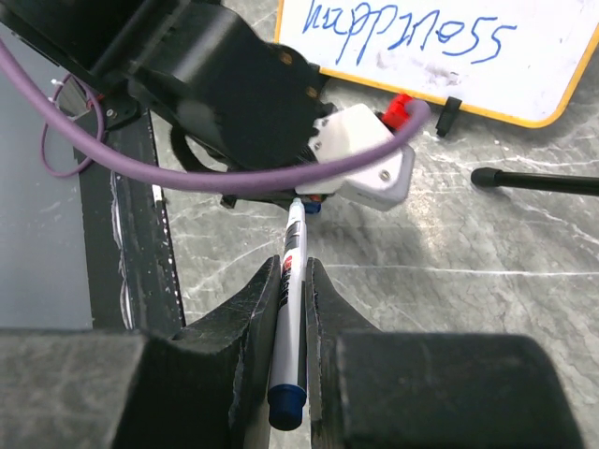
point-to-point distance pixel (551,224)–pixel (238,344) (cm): 34
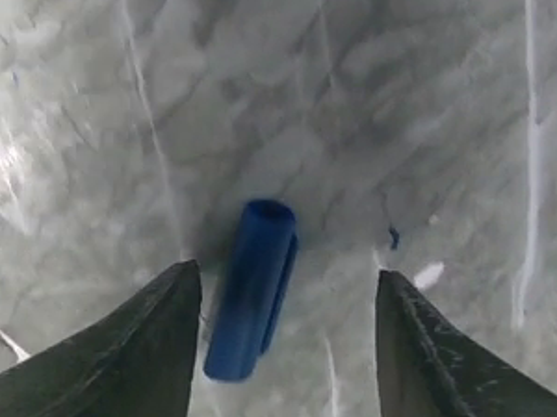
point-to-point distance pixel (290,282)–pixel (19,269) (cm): 6
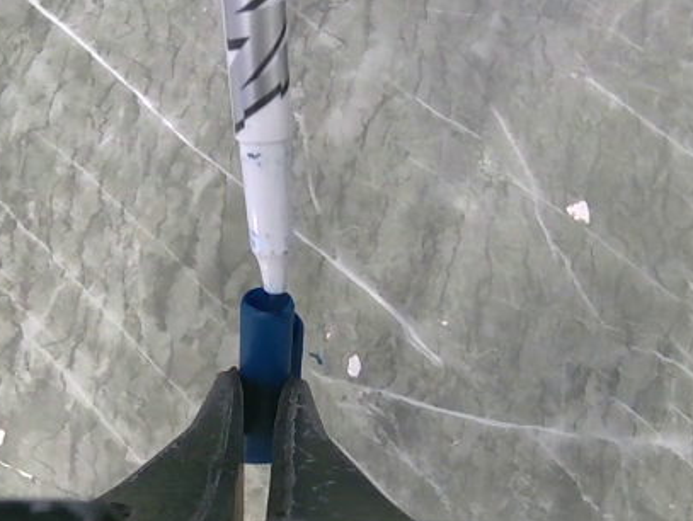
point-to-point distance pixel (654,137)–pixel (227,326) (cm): 18
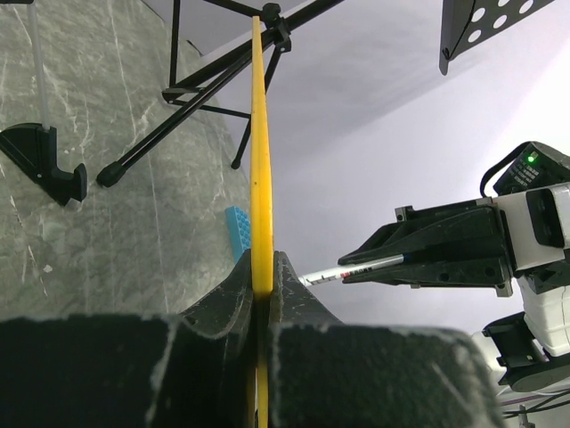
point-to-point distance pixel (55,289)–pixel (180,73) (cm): 54
